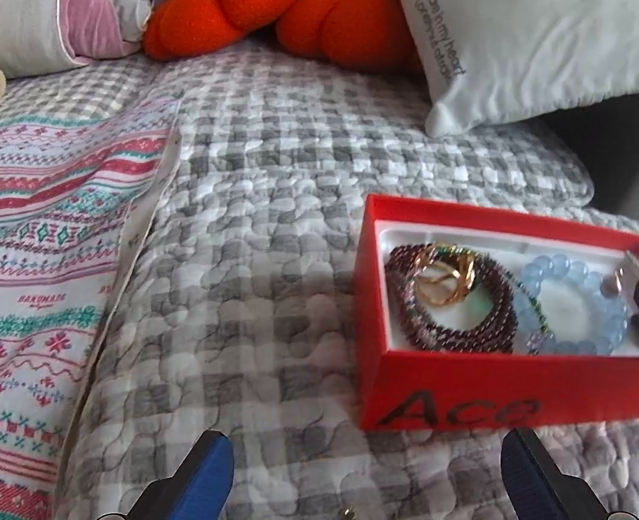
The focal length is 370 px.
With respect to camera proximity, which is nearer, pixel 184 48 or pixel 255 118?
pixel 255 118

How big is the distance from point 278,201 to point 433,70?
253 mm

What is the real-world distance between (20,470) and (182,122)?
33.2cm

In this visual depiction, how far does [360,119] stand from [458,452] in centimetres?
36.0

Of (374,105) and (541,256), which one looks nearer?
(541,256)

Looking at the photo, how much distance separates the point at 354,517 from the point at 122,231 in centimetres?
24.8

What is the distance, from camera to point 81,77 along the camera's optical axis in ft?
1.960

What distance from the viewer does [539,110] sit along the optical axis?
39.5 cm

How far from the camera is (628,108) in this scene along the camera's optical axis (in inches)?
14.24

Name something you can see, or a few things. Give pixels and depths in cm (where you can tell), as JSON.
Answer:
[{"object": "red box", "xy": [489, 397], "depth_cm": 15.9}, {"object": "pale blue bead bracelet", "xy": [577, 299]}, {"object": "dark red bead bracelet", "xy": [465, 328]}, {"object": "orange plush", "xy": [281, 0], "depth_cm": 55.9}]

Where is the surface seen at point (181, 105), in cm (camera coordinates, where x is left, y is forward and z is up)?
(15.2, 44.5, 17.0)

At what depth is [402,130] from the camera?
1.417ft

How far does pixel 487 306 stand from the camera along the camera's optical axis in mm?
186

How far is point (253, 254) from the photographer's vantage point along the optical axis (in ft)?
0.834

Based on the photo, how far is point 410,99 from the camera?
0.516m

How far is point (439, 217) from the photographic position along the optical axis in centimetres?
21.3

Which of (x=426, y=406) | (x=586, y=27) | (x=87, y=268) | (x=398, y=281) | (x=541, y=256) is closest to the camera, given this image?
(x=426, y=406)

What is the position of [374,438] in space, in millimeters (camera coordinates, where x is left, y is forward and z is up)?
(-23, 175, -75)
